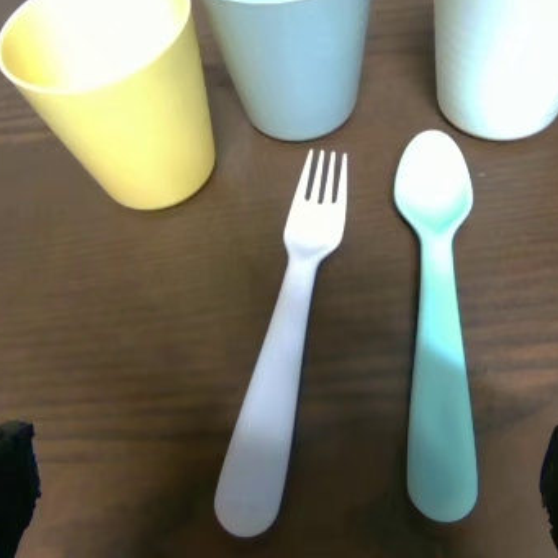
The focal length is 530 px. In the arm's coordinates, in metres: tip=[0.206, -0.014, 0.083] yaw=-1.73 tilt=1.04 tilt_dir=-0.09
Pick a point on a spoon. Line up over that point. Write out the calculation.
Spoon: pixel (432, 179)
Going straight down, the gripper lands at: (313, 526)
Offset right in the picture ≈ 0.059 m
Offset up in the picture ≈ 0.139 m
Picture right, in the arm's axes = (cos(yaw), sin(yaw)) = (cos(-1.73), sin(-1.73)) = (-0.159, -0.987)
Picture up, in the arm's axes = (-sin(yaw), cos(yaw)) = (0.987, -0.159)
Move = offset right * picture right + offset up * picture up = 0.059 * (-0.159, -0.987) + 0.139 * (0.987, -0.159) = (0.128, -0.080) m
New position = tip + move = (0.206, -0.014) + (0.128, -0.080) = (0.334, -0.094) m
Length of the move = sqrt(0.128^2 + (-0.080)^2) = 0.151 m
Lined up to begin with (within 0.02 m)? 0.151 >= 0.02, so no
